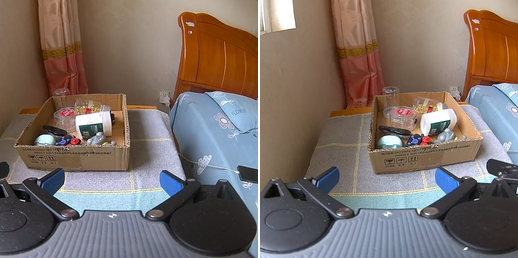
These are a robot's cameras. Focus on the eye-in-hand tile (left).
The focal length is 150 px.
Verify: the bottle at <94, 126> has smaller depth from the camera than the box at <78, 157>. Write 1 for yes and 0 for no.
0
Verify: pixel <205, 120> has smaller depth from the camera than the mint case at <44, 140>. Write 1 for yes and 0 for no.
0
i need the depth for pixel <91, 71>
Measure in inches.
Close to 42.0in.
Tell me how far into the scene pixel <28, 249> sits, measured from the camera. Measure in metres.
Estimated at 0.027m.
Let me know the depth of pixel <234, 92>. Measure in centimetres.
The camera is 99.3cm from pixel <234, 92>.
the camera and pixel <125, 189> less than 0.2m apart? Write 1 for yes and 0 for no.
0
